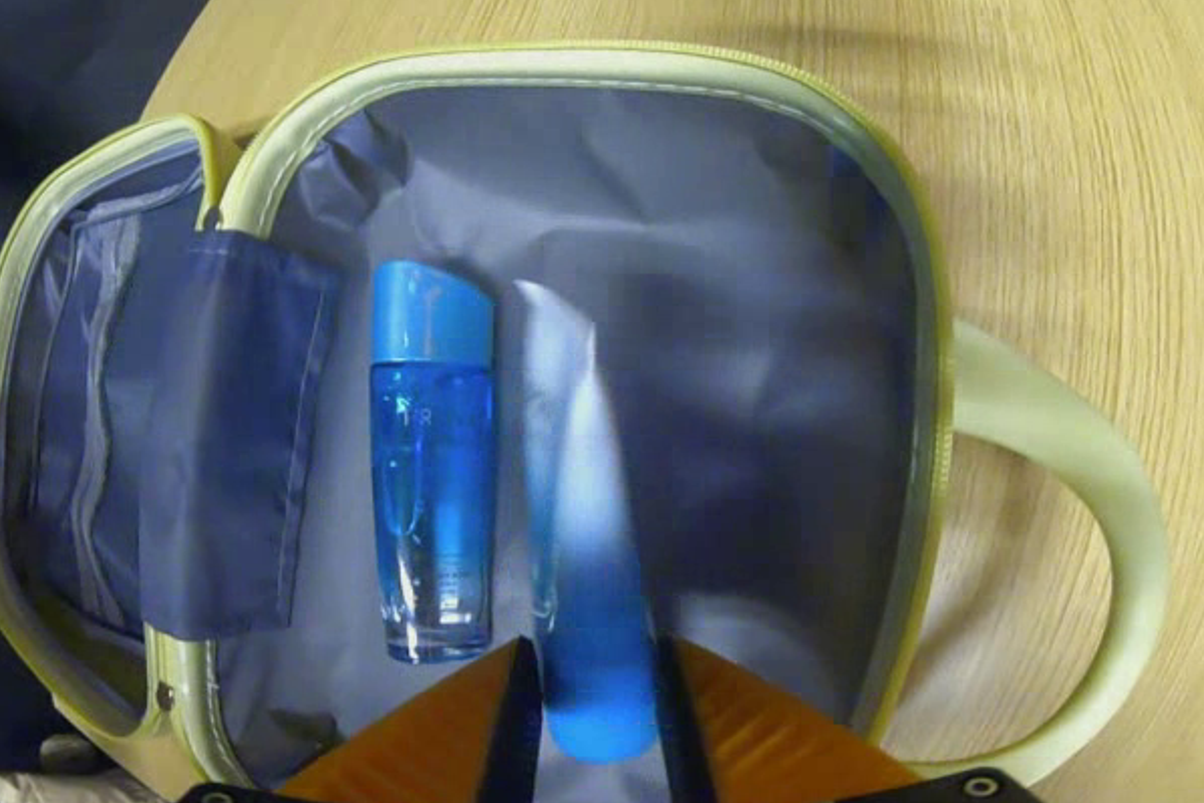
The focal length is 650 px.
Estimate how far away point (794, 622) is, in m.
0.171
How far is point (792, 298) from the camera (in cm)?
17.9
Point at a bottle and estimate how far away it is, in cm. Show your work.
Location: (431, 453)
Edge pixels: (373, 462), (498, 462)
Span in pixels = 498 - 373 = 125 px
Actual span ≈ 4.0 cm
Distance from the camera = focal length · actual span / span in pixels = 650 · 4.0 / 125 = 20.8 cm
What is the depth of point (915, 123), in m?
0.197
